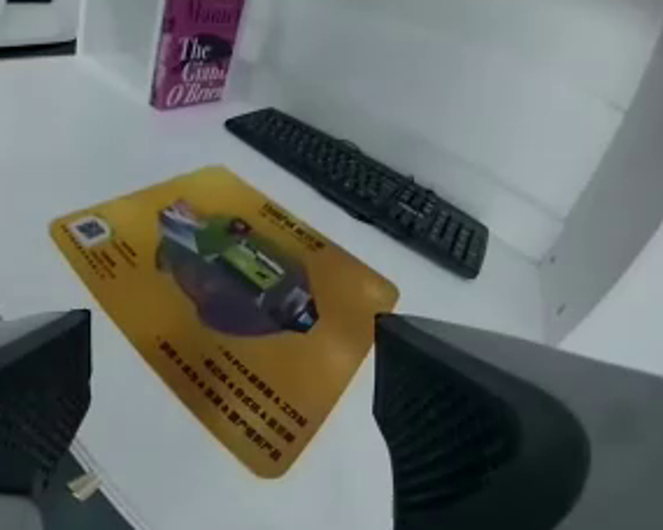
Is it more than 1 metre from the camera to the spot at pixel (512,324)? no
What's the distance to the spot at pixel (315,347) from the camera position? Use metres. 0.317 metres from the camera.
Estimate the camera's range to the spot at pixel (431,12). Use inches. It's about 19.4 inches away.
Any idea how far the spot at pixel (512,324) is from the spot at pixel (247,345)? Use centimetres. They're about 33.8 centimetres apart.
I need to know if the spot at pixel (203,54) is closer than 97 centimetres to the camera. yes
